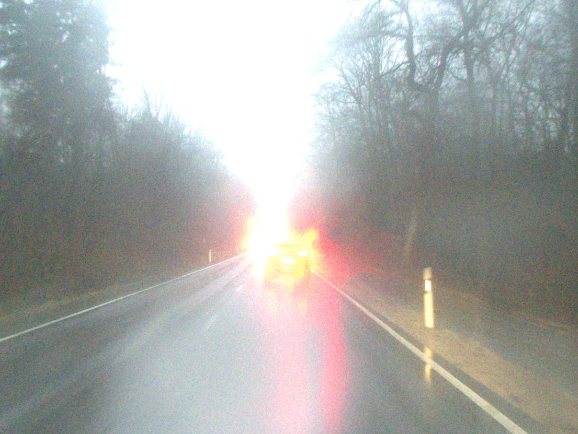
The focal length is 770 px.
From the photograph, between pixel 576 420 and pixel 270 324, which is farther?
pixel 270 324

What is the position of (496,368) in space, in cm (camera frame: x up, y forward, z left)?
(-184, 977, -265)

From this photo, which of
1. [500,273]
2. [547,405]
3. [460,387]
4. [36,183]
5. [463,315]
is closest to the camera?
[547,405]

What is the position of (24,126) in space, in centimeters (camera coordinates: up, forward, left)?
(424, 3875, 1310)

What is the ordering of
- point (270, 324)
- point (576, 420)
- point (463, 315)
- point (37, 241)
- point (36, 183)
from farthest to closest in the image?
point (37, 241), point (36, 183), point (270, 324), point (463, 315), point (576, 420)

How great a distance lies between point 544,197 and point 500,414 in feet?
91.2

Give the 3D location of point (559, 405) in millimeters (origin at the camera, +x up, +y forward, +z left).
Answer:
(-1791, 7613, -2701)

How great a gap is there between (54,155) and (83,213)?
6289 millimetres

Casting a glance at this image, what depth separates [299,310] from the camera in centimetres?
2739

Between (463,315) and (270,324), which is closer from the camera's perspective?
(463,315)

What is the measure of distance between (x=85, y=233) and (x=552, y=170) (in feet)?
83.0

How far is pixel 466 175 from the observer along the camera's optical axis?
39.7m

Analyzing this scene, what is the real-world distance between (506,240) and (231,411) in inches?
951

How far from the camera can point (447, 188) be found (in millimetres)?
37654

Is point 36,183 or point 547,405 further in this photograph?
point 36,183

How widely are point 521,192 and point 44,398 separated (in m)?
28.2

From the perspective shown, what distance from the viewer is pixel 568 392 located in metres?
8.36

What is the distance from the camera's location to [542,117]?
35.8m

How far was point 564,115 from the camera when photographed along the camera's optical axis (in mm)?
34354

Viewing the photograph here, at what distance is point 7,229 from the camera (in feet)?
118

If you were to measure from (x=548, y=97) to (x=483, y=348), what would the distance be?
78.7 ft

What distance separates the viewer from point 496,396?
8.08 m

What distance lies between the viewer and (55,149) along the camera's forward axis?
125 feet
